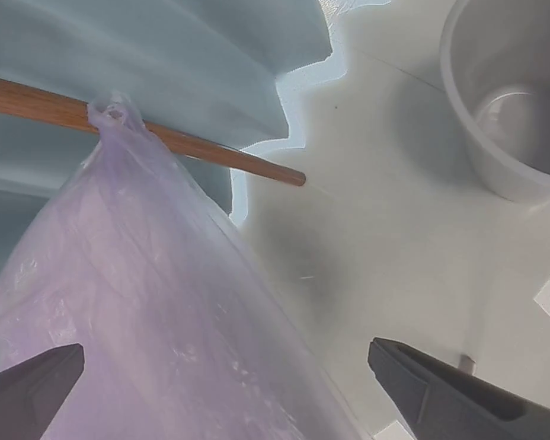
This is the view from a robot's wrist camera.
[request] From the camera's point of view, is pixel [334, 325] or pixel [167, 38] farther away?
[reply] Pixel [334, 325], it's more distant.
[request] From this vantage point, how far off is pixel [90, 47]?
[reply] Pixel [90, 47] sits about 27.1 cm away.
[request] Camera-to-pixel [325, 128] range?
[reply] Estimated at 57.8 cm.
[request] Distance of pixel [474, 28] from the lens?
[reply] Roughly 27.2 cm.
[request] quick q: pixel [420, 312] farther from cam than pixel [341, 3]?
[reply] no
[request] How far is it from pixel [167, 38] over to pixel [341, 3]?
[reply] Just about 42.3 cm.
